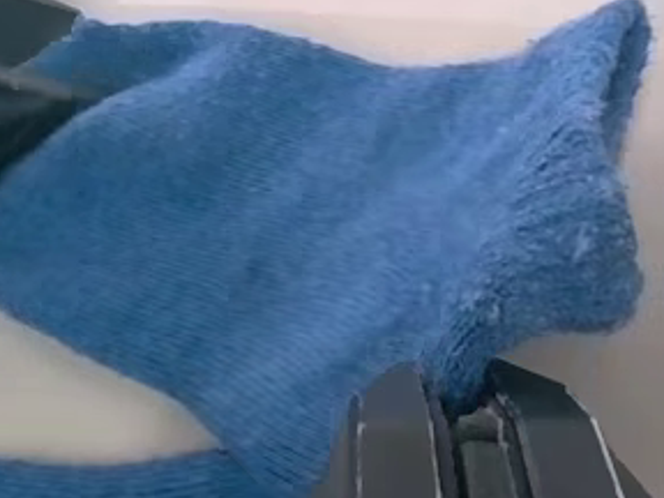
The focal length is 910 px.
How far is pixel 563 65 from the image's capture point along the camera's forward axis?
5.08 inches

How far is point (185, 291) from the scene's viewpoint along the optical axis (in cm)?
15.0

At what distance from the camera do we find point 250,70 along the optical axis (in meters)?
0.170

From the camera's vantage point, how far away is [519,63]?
0.144m

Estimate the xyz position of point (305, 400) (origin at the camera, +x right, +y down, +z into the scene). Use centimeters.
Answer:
(-0.3, 2.0, 12.0)

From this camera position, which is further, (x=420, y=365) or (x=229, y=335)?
(x=229, y=335)

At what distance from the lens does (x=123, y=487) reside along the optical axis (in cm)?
13.8

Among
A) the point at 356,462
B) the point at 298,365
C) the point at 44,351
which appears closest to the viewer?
the point at 356,462

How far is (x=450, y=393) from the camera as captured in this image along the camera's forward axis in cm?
8.8

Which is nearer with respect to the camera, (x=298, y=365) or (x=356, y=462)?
(x=356, y=462)

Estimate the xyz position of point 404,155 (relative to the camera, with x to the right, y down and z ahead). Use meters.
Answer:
(0.012, -0.015, 0.148)

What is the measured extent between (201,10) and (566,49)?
11.1 cm

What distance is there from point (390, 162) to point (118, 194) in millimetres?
51

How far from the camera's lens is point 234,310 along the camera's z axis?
0.469ft

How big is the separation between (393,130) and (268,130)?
2.4 centimetres

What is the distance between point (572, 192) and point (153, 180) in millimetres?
89

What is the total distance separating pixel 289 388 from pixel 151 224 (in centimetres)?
5.1

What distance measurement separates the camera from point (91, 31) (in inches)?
7.98

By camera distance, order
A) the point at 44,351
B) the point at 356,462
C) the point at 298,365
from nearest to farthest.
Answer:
the point at 356,462 → the point at 298,365 → the point at 44,351

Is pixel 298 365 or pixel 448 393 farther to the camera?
pixel 298 365

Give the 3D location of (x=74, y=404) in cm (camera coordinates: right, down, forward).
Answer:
(-4.4, 2.7, 15.6)

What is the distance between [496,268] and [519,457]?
2.6cm

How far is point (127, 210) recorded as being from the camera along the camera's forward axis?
16.4 centimetres
